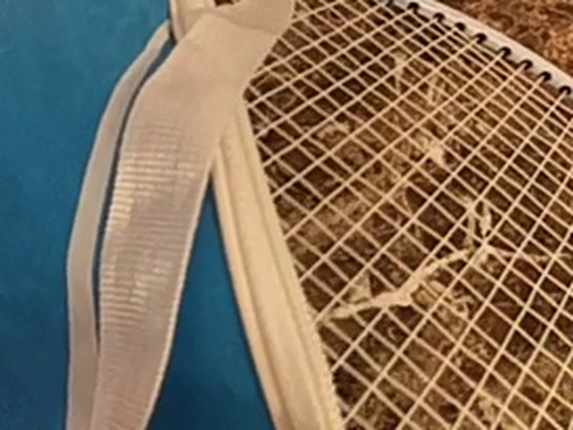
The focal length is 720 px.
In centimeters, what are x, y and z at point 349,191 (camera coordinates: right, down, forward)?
(2.5, -0.9, 28.8)

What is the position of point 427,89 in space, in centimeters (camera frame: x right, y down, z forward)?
(6.4, -5.7, 32.0)

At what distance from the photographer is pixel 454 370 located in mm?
271

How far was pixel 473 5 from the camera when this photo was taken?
0.352m

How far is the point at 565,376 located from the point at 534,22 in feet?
0.625

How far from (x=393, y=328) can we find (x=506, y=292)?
5.6 centimetres

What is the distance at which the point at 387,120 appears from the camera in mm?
307

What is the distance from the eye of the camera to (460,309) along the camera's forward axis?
282mm

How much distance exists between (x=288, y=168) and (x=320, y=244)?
0.033m

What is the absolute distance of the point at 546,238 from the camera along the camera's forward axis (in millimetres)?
307

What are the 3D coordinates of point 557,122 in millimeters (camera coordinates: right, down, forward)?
(134, -43, 337)

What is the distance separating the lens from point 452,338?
27.6 cm

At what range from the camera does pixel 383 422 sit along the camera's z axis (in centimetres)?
25.5

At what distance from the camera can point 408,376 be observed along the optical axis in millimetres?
264

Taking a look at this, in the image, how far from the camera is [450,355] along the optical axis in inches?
10.75
